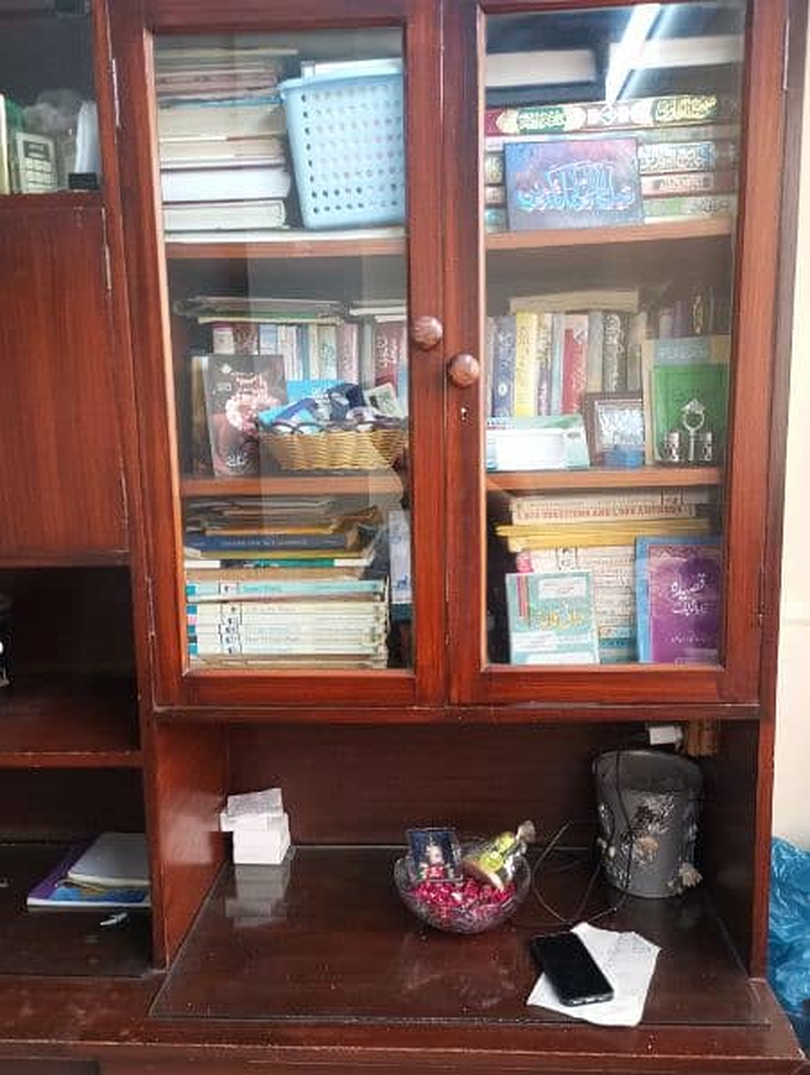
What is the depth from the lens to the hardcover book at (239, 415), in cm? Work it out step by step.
Edges: (243, 354), (243, 475)
Real size across the view ≈ 16.9 cm
Size in the image = 475 - 354 = 121 px
Focal length ≈ 840 px
Depth = focal length · real size / size in the image = 840 · 16.9 / 121 = 117.3 cm
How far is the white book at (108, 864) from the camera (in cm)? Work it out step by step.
Edges: (66, 875), (149, 875)
Real size across the view ≈ 13.8 cm
Size in the image = 149 - 66 = 83 px
Depth = focal length · real size / size in the image = 840 · 13.8 / 83 = 139.7 cm
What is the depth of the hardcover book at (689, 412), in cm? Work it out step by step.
Edges: (694, 362), (694, 463)
Real size across the view ≈ 13.4 cm
Size in the image = 463 - 362 = 101 px
Depth = focal length · real size / size in the image = 840 · 13.4 / 101 = 111.4 cm
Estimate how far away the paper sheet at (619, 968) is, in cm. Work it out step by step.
Edges: (534, 983), (644, 1012)
Real size across the view ≈ 15.0 cm
Size in the image = √((644 - 534)² + (1012 - 983)²) = 114 px
Depth = focal length · real size / size in the image = 840 · 15.0 / 114 = 110.5 cm
